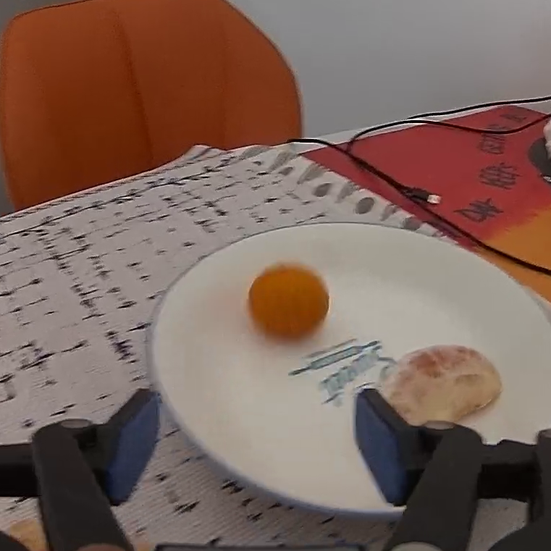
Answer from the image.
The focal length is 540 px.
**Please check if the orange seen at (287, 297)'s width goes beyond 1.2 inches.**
Yep

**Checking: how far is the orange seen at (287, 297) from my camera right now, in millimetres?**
281

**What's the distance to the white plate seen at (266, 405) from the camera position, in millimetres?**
256

